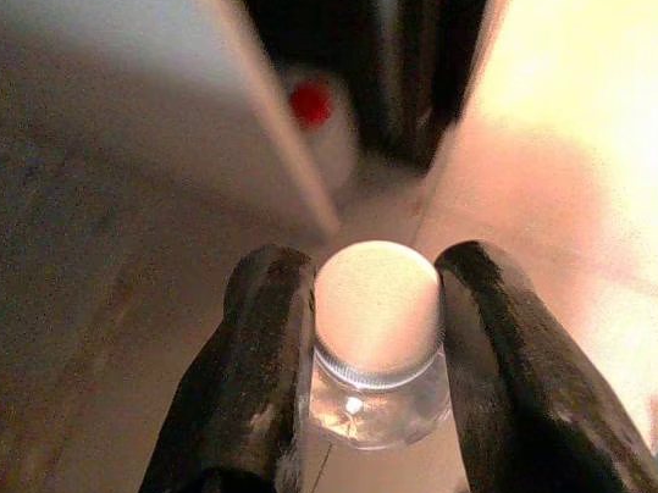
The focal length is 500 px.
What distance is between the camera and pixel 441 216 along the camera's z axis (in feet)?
2.356

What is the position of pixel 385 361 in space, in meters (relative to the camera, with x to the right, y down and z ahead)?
(0.010, 0.021, 0.092)

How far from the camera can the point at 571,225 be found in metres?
0.688

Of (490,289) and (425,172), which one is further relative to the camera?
(425,172)

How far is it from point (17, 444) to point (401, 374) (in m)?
0.845

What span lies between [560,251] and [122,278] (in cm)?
65.4

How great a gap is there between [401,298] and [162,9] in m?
0.224

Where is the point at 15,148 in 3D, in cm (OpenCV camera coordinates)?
(-54.4, -17.1, 87.3)

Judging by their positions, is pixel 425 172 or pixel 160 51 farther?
pixel 425 172

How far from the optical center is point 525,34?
0.782 m

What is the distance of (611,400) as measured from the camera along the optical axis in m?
0.060

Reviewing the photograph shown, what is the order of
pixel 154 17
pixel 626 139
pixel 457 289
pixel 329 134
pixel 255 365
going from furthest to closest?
pixel 626 139, pixel 329 134, pixel 154 17, pixel 457 289, pixel 255 365

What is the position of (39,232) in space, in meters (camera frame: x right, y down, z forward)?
(-0.478, -0.023, 0.832)

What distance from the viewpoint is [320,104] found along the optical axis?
503 mm

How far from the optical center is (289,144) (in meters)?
0.435

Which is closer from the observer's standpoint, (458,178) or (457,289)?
(457,289)

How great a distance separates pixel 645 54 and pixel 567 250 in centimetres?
34.8

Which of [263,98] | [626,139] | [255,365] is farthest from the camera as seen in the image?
[626,139]

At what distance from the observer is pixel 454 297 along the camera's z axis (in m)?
0.088

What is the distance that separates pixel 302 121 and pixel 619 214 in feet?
1.571

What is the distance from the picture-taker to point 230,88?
31.9 cm

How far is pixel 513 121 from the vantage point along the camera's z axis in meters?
0.742

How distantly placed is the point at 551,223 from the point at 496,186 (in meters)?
0.093
